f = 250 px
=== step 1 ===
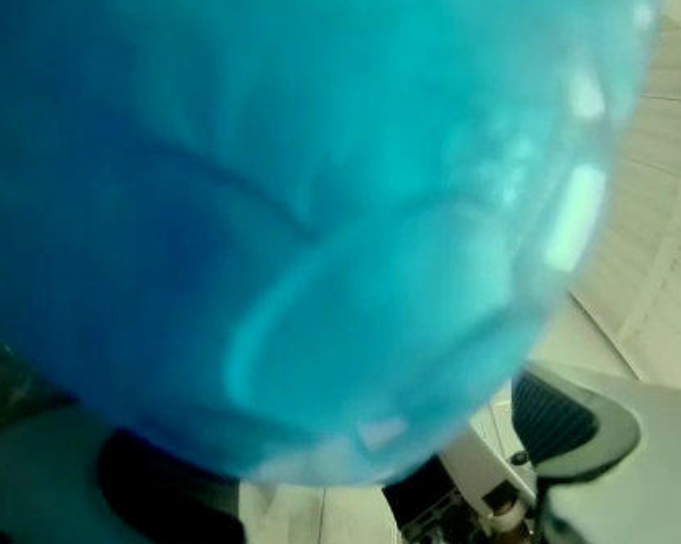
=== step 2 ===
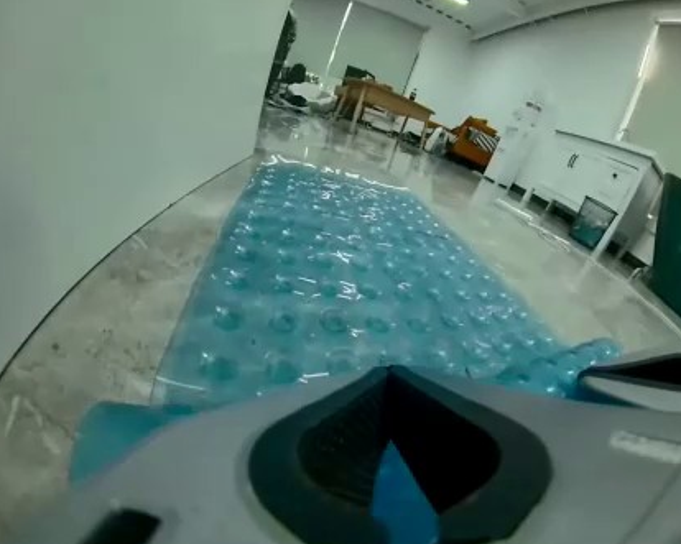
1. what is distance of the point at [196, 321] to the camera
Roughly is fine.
0.2 metres
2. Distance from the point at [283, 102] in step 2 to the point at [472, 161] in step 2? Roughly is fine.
2.6 metres
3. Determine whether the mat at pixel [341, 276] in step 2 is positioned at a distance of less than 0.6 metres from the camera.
yes
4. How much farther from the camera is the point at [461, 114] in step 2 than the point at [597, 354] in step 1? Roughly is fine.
1.9 metres
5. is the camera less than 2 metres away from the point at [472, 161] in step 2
no
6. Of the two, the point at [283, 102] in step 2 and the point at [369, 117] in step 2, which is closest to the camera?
the point at [283, 102] in step 2
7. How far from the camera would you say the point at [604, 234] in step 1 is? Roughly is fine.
2.1 metres
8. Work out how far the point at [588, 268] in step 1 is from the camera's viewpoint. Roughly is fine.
2.4 metres
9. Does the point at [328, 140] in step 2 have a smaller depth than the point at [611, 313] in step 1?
yes
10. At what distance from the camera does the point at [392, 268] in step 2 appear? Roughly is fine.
0.3 metres
